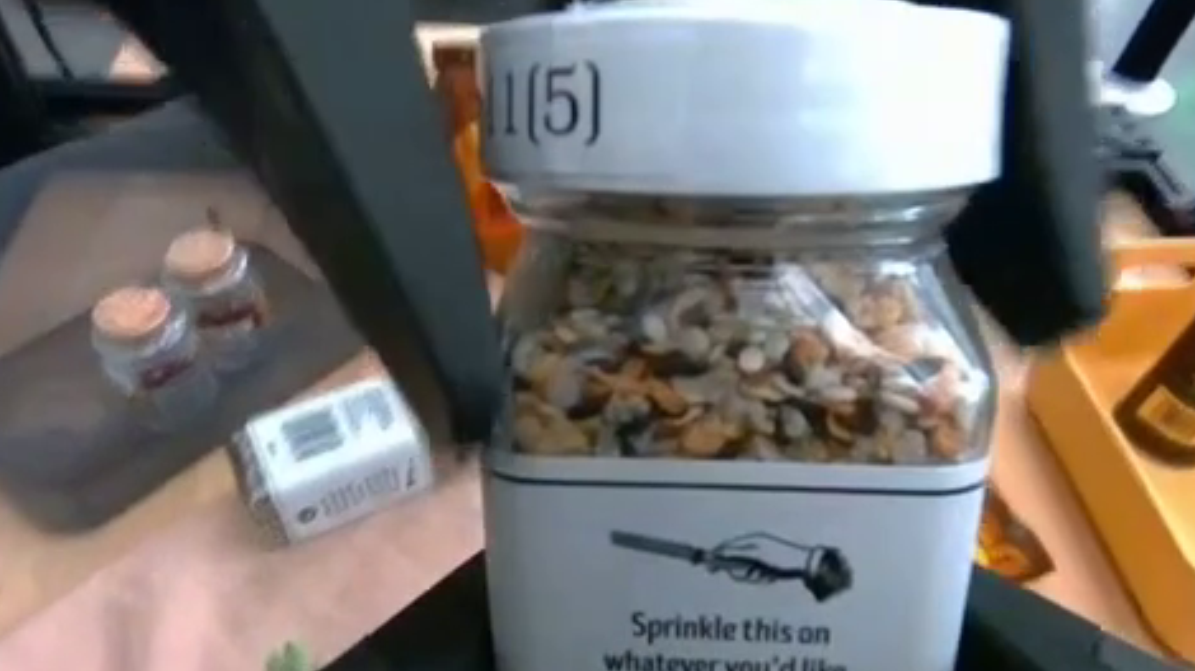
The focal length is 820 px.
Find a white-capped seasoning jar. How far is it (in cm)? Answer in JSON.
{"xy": [741, 463], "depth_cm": 6.7}
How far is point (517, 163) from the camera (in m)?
0.066
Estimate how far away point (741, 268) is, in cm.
6.5
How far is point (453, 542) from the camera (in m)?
0.359
